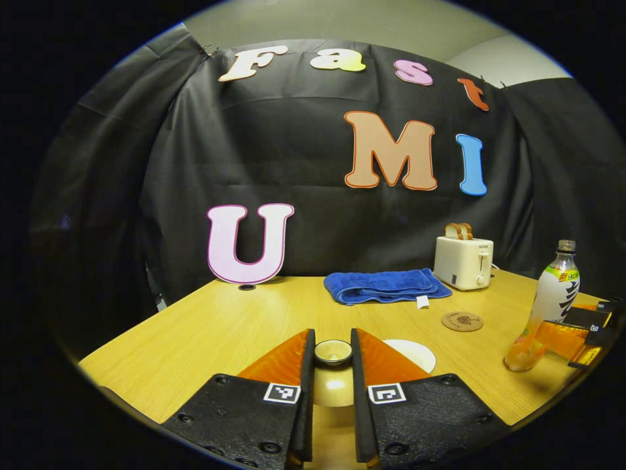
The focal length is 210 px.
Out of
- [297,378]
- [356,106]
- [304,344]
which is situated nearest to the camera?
[297,378]

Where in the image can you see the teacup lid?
(332, 353)

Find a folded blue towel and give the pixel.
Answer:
[385, 287]

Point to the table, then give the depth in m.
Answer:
(210, 333), 0.302 m

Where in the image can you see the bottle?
[549, 300]

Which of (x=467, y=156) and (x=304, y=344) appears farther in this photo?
(x=467, y=156)

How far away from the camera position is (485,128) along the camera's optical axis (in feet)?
2.05

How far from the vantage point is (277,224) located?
0.67 meters

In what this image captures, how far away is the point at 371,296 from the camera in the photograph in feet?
1.49

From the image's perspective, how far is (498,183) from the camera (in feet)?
2.14

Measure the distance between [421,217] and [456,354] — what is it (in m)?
0.57

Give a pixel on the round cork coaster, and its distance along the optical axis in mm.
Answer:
[462,321], 290 mm

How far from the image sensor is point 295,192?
2.163 ft

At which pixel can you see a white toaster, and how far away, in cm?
(463, 262), 46.5 cm

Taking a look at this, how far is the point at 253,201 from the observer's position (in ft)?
2.17

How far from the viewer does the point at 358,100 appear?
618 mm

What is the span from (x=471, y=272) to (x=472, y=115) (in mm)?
857

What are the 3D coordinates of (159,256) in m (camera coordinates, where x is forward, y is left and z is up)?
(0.645, 0.597, -0.085)

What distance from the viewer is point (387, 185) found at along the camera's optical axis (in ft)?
2.16

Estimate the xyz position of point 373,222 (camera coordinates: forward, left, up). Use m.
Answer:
(0.676, -0.201, 0.049)

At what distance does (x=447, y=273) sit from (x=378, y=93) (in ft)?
2.61

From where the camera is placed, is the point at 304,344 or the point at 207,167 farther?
the point at 207,167

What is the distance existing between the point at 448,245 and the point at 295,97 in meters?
0.79
